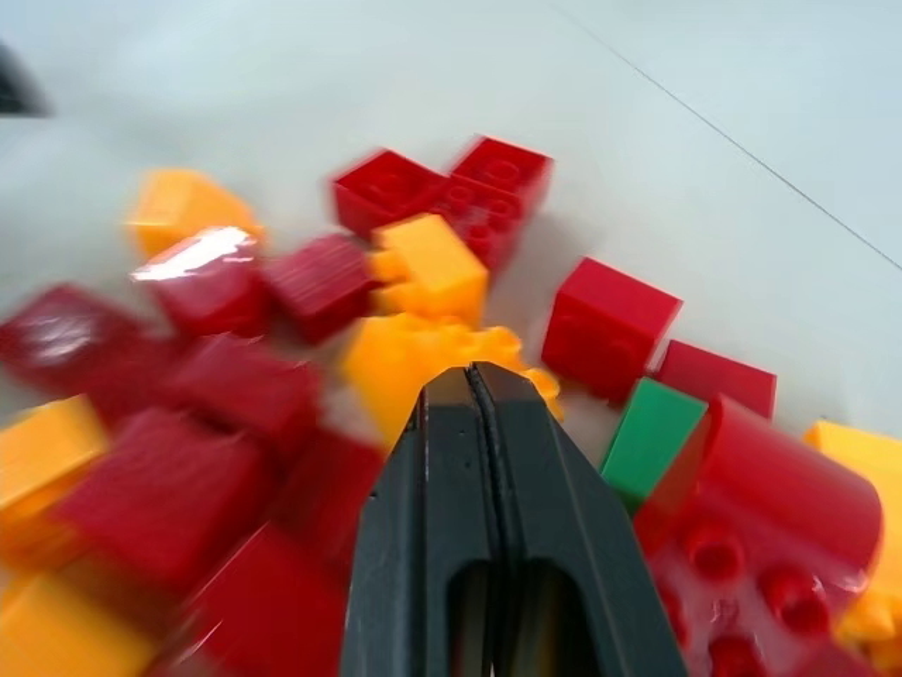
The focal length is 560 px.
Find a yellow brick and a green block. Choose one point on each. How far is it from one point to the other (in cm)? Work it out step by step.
Yellow brick: pixel (433, 278), depth ≈ 14.9 cm
Green block: pixel (658, 419), depth ≈ 12.9 cm
Difference across the image ≈ 6.3 cm
Depth difference = 14.9 - 12.9 = 2.0 cm
Straight-line distance = √(difference across the image² + depth difference²) = √(6.3² + 2.0²) = 6.6 cm
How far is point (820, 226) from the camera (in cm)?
20.8
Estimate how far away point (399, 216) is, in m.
0.17
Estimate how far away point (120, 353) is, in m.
0.15
